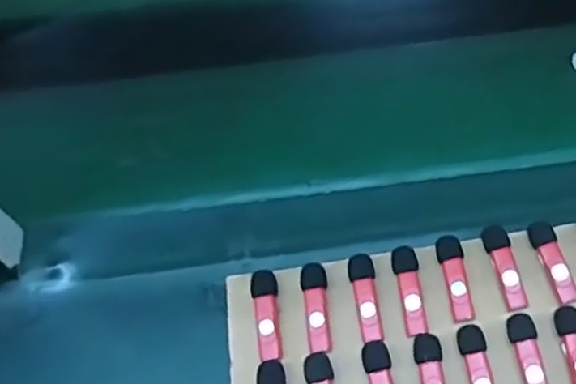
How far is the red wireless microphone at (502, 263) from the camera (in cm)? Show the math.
Edge pixels: (491, 226), (519, 311)
Actual size across the view: about 6.7 cm
Apparent size = sqrt((519 - 491)^2 + (311 - 226)^2) = 89 px
Focal length: about 640 px
Depth = focal length * actual size / apparent size = 640 * 6.7 / 89 = 48.2 cm
